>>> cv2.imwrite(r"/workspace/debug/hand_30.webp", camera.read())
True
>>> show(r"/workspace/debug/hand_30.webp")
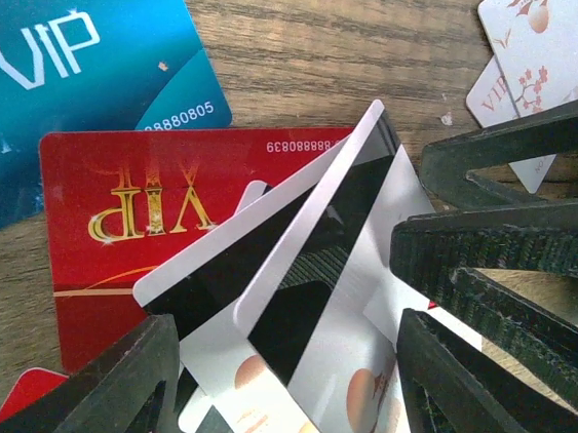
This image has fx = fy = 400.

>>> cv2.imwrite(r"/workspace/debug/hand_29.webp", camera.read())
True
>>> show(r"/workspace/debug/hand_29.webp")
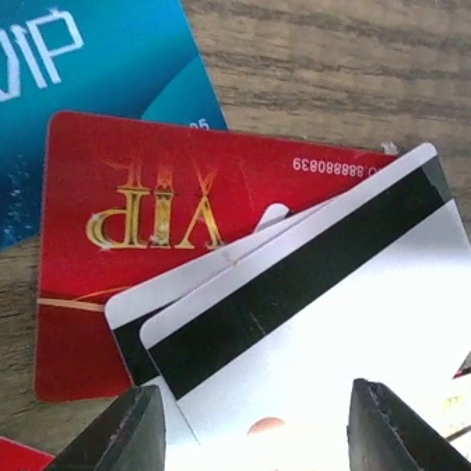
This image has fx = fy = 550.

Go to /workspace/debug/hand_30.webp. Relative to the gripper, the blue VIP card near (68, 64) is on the left.
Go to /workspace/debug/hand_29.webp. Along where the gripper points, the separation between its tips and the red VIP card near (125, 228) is one inch.
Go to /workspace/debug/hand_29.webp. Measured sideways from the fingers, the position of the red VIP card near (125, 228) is one inch to the left.
